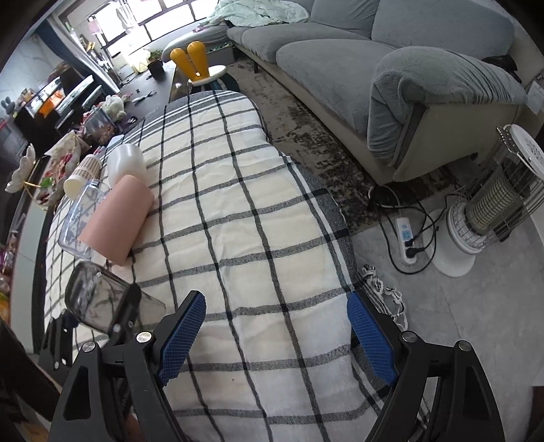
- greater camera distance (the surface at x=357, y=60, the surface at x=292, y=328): The surface at x=357, y=60.
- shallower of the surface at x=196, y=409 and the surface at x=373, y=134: The surface at x=196, y=409.
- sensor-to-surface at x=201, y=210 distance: 9.8 inches.
